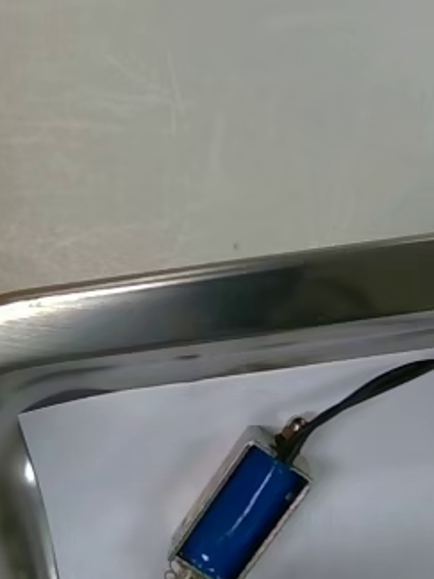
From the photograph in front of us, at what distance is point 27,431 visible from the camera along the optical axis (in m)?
0.143

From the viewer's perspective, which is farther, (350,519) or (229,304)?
(350,519)

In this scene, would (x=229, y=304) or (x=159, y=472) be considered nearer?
(x=229, y=304)

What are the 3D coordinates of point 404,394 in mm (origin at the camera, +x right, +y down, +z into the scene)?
(39, 22, 143)

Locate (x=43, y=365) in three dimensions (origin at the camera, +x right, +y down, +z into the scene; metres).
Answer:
(-0.028, 0.013, 0.117)

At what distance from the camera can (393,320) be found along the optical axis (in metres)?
0.116

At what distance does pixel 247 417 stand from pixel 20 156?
0.068m

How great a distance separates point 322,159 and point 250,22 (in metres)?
0.029

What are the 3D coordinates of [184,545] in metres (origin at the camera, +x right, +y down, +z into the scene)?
(-0.006, 0.050, 0.133)

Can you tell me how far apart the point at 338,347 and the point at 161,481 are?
1.82 inches

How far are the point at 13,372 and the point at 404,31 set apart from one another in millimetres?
97

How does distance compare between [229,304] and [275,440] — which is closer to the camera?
[229,304]

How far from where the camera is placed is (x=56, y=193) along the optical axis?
143 mm

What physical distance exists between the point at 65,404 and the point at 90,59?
0.220ft

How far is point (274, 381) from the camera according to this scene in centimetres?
14.3

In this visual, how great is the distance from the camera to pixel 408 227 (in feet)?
0.465

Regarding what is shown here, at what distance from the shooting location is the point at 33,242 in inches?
5.65

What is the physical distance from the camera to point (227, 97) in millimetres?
141

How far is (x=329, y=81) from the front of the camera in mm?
140

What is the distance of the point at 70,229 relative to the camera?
0.469ft

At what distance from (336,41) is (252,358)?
0.207 ft
